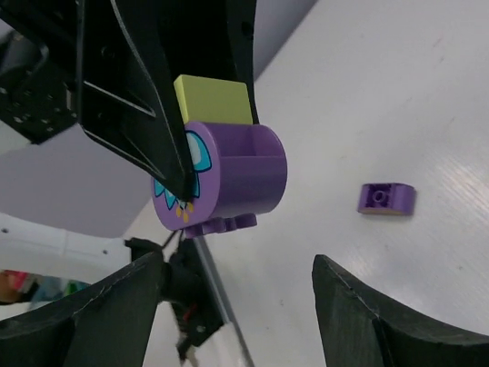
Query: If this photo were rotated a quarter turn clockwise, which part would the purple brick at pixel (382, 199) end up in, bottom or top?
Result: bottom
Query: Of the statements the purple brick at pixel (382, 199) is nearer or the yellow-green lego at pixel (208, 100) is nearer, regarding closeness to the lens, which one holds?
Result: the yellow-green lego is nearer
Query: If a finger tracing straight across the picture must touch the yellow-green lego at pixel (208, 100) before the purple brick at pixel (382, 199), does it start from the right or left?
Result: left
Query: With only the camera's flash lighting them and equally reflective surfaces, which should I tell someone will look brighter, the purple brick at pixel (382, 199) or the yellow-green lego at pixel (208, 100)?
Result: the yellow-green lego
